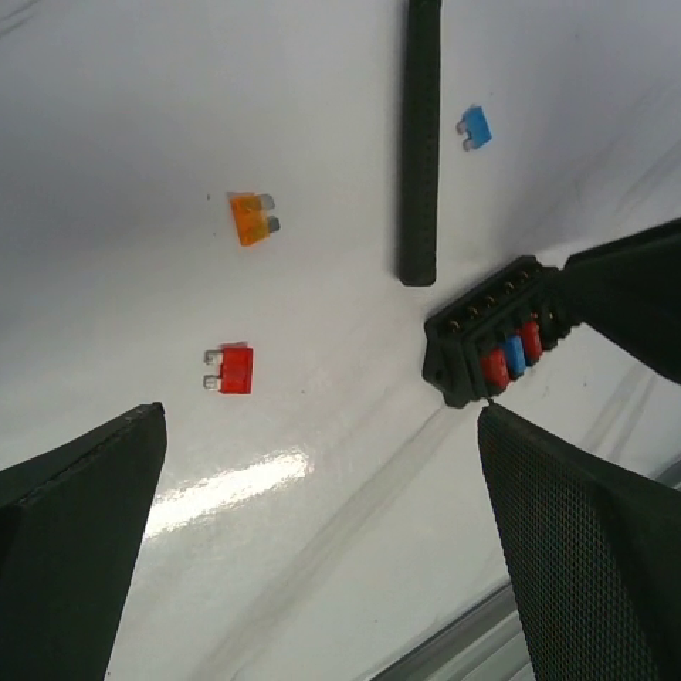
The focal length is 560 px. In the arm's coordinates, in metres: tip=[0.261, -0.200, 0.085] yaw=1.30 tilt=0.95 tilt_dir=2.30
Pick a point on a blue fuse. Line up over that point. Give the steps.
Blue fuse: pixel (473, 126)
Spot straight below the gripper: (181, 369)
Error right in the picture ≈ 0.163 m
Error up in the picture ≈ 0.113 m
Picture right, in the arm's axes = (cos(yaw), sin(yaw)) = (cos(1.30), sin(1.30)) = (0.267, 0.964)
Picture up, in the arm's axes = (-sin(yaw), cos(yaw)) = (-0.964, 0.267)
Move = error right × picture right + error up × picture up = 0.163 × (0.267, 0.964) + 0.113 × (-0.964, 0.267) = (-0.065, 0.187) m
Goal = tip + move = (0.261, -0.200) + (-0.065, 0.187) = (0.196, -0.013) m
Distance to move = √((-0.065)² + 0.187²) = 0.198 m
Lined up before moving (within 0.02 m)? 0.198 ≥ 0.02, so no
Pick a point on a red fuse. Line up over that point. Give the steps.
Red fuse: pixel (495, 369)
Spot straight below the gripper: (181, 369)
Error right in the picture ≈ 0.157 m
Error up in the picture ≈ -0.013 m
Picture right, in the arm's axes = (cos(yaw), sin(yaw)) = (cos(1.30), sin(1.30)) = (0.267, 0.964)
Picture up, in the arm's axes = (-sin(yaw), cos(yaw)) = (-0.964, 0.267)
Move = error right × picture right + error up × picture up = 0.157 × (0.267, 0.964) + (-0.013) × (-0.964, 0.267) = (0.054, 0.148) m
Goal = tip + move = (0.261, -0.200) + (0.054, 0.148) = (0.315, -0.052) m
Distance to move = √(0.054² + 0.148²) = 0.158 m
Lined up before moving (within 0.02 m)? 0.158 ≥ 0.02, so no
